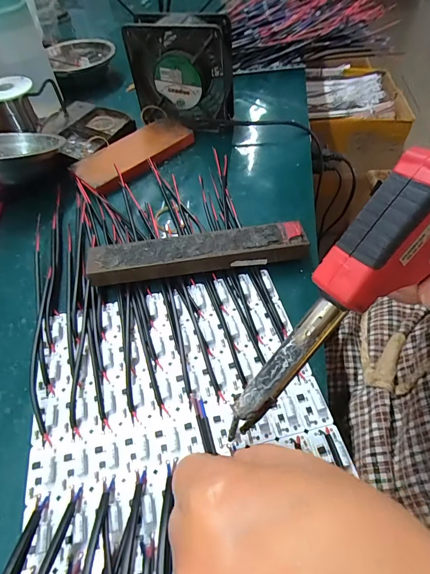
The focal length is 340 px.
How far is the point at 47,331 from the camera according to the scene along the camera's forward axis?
0.925 ft

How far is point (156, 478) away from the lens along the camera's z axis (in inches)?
8.35

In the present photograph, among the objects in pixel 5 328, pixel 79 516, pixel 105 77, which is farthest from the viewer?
pixel 105 77

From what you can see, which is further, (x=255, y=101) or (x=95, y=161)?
(x=255, y=101)

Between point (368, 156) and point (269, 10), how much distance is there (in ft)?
1.857

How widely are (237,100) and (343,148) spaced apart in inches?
24.58

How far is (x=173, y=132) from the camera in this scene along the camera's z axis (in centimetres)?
43.4

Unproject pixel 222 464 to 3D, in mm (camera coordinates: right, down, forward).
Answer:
(3, 71, 138)

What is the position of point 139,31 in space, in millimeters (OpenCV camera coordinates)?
(-86, -291, 393)

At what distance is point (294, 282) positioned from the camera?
0.988 ft

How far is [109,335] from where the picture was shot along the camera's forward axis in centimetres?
27.7

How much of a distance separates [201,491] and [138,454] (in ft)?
0.364

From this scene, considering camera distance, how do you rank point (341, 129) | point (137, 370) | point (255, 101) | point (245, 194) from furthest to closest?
point (341, 129), point (255, 101), point (245, 194), point (137, 370)

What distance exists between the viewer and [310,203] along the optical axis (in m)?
0.367

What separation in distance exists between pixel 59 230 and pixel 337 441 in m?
0.316

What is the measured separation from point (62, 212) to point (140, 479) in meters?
0.287

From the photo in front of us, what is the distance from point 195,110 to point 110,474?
0.413m

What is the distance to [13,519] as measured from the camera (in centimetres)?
20.5

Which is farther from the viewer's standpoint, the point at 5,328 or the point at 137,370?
the point at 5,328

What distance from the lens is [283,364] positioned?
18.7cm

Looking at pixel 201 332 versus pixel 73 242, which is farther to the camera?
pixel 73 242

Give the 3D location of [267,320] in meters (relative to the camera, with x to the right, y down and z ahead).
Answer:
(0.042, 0.027, 0.279)

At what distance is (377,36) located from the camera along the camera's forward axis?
569mm
